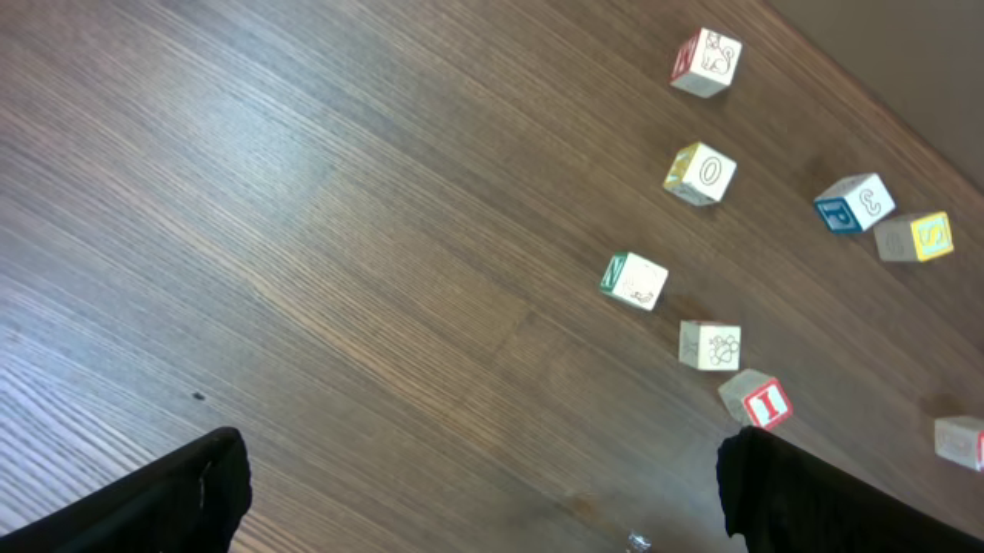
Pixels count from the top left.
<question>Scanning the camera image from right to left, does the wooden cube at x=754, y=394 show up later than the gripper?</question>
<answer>No.</answer>
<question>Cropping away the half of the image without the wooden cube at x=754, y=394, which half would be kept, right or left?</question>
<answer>Right.</answer>
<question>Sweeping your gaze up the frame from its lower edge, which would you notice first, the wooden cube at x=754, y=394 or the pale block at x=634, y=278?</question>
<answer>The wooden cube.</answer>
